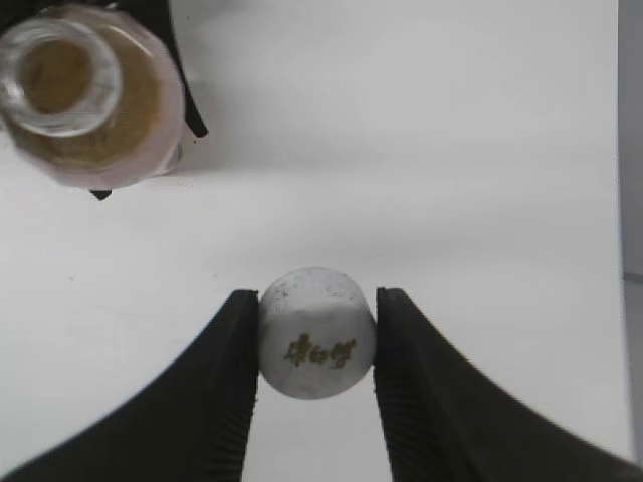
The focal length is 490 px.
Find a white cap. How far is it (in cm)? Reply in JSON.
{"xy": [316, 334], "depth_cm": 10.7}
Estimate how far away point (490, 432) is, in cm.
6.5
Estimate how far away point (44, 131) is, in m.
0.15
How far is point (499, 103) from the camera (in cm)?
39.6
